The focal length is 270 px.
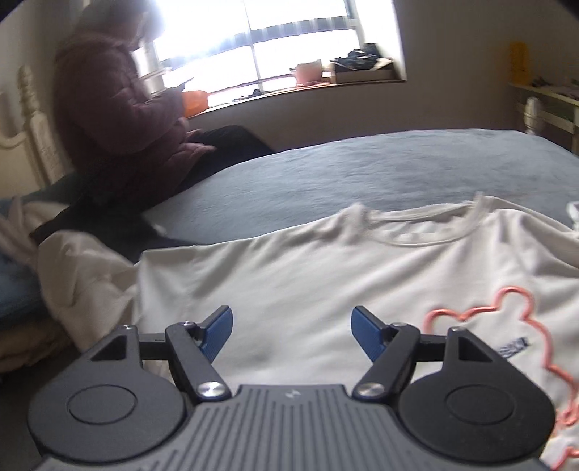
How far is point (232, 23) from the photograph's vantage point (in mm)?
1474

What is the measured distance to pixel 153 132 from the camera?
53.3 centimetres

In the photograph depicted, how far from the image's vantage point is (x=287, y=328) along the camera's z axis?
0.214 meters

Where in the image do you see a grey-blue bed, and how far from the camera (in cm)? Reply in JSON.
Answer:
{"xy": [361, 174], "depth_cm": 45.8}

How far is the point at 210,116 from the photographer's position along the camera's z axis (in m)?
1.262

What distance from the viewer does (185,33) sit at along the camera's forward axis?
1495 mm

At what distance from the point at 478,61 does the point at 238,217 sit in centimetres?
155.5

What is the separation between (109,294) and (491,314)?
1.211 ft

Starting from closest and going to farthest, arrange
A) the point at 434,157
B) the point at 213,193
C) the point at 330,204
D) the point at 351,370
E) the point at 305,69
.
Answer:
the point at 351,370 → the point at 330,204 → the point at 434,157 → the point at 213,193 → the point at 305,69

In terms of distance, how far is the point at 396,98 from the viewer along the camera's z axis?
3.790 feet

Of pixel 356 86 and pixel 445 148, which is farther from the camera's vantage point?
pixel 356 86

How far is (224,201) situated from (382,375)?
1.514 ft

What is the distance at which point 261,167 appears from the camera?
625mm

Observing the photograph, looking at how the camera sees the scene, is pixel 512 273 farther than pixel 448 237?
No

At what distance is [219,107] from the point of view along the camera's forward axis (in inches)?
49.63

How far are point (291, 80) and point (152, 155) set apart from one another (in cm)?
152.1

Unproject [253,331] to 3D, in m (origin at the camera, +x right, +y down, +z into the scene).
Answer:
(-0.033, 0.070, 0.218)

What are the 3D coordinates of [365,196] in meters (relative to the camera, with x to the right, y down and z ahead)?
(0.108, -0.076, 0.385)
